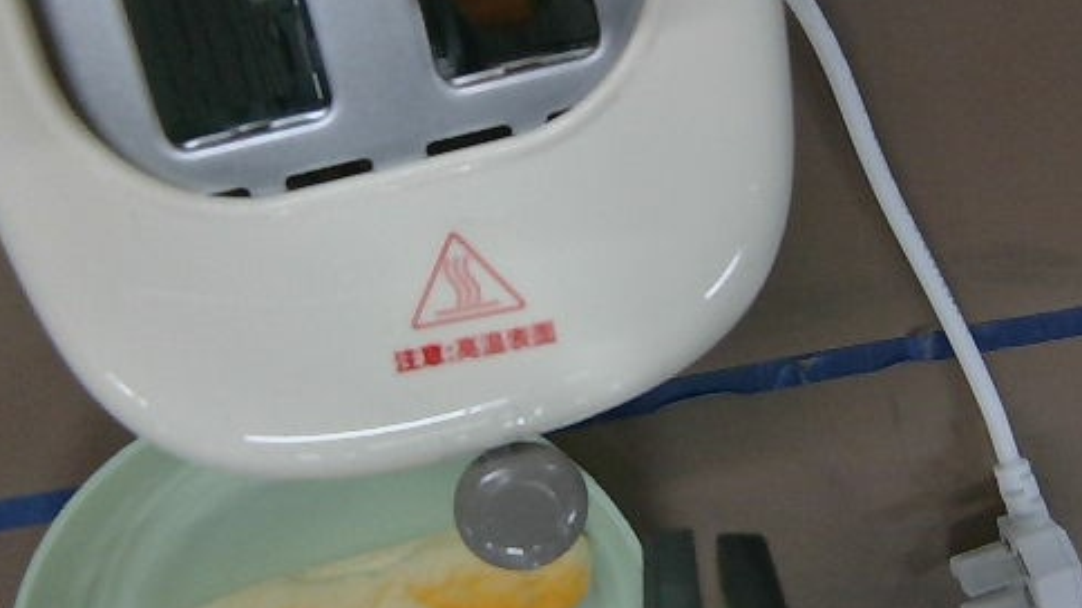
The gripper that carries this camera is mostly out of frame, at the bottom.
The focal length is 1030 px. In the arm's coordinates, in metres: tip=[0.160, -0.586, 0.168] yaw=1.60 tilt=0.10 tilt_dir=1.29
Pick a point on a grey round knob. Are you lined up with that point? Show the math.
Grey round knob: pixel (519, 504)
Where the gripper would land: (617, 345)
Gap right in the image: about -0.029 m
Gap up in the image: about 0.004 m
Image right, in the arm's axes = (cos(yaw), sin(yaw)) = (cos(1.60), sin(1.60)) = (-0.029, 1.000)
Image up, in the arm's axes = (-sin(yaw), cos(yaw)) = (-1.000, -0.029)
Move = gap right * image right + gap up * image up = -0.029 * (-0.029, 1.000) + 0.004 * (-1.000, -0.029) = (-0.003, -0.029) m
Goal = tip + move = (0.160, -0.586) + (-0.003, -0.029) = (0.157, -0.615) m
Length of the move = sqrt((-0.003)^2 + (-0.029)^2) = 0.029 m
Lined up (within 0.02 m)? 0.029 >= 0.02, so no
